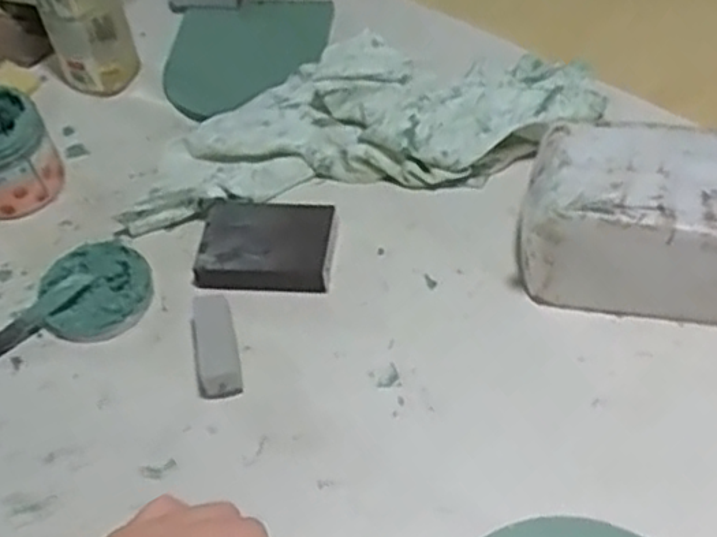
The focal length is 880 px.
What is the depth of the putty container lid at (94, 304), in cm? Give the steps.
Endpoints: (38, 290), (153, 290)
Real span: about 8.6 cm
Apparent span = 153 - 38 = 115 px
Distance from the camera = focal length * real span / apparent span = 880 * 8.6 / 115 = 65.8 cm
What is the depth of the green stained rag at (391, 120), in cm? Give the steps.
Endpoints: (163, 163), (606, 99)
Real span: about 37.6 cm
Apparent span = sqrt((606 - 163)^2 + (163 - 99)^2) = 448 px
Distance from the camera = focal length * real span / apparent span = 880 * 37.6 / 448 = 73.9 cm
